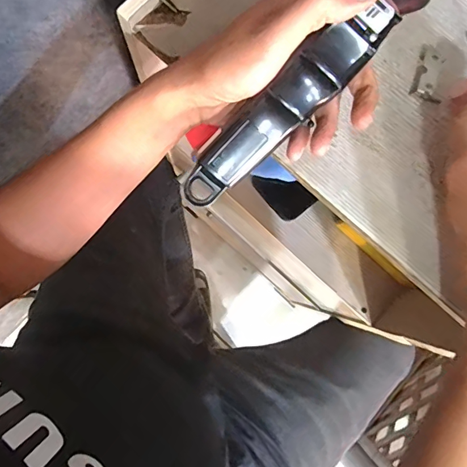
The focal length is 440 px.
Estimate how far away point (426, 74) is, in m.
0.33
